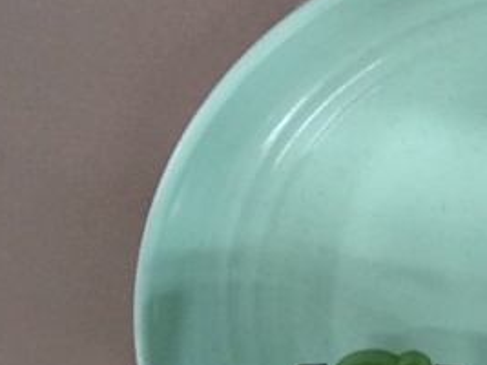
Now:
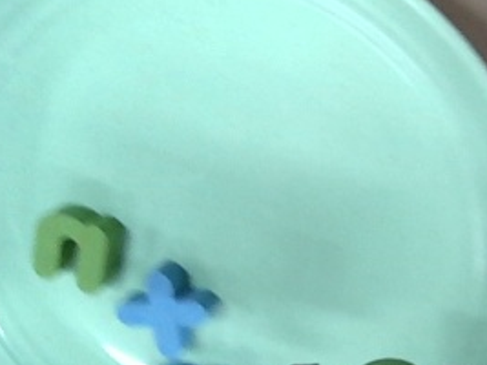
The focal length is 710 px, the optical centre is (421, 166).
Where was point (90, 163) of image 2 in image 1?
[405, 264]
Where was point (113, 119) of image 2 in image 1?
[437, 209]
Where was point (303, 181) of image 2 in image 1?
out of view
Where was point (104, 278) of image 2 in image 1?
out of view
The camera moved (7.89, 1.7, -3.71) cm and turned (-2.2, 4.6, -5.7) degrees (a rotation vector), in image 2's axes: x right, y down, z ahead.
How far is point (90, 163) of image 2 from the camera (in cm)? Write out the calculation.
Same point in image 1: (405, 264)
Lens distortion: small
Without the rotation = (405, 264) rotated by (2.2, -4.6, 5.7) degrees = (340, 232)
Shift in x = 340 − 90 = 250 px
Pixels from centre = 340 − 421 = -81 px
Depth = (focal length × move right − pixels from centre × move ahead) ÷ shift = (710 × 7.89 − (-81) × (-3.71)) ÷ 250 = (5601.9 − 300.51) ÷ 250 = 5301.39 ÷ 250 = 21.2 cm
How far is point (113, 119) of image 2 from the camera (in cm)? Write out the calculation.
Same point in image 1: (437, 209)
Lens distortion: small
Without the rotation = (437, 209) rotated by (2.2, -4.6, 5.7) degrees = (377, 180)
Shift in x = 377 − 113 = 264 px
Pixels from centre = 377 − 421 = -44 px
Depth = (focal length × move right − pixels from centre × move ahead) ÷ shift = (710 × 7.89 − (-44) × (-3.71)) ÷ 264 = (5601.9 − 163.24) ÷ 264 = 5438.66 ÷ 264 = 20.6 cm
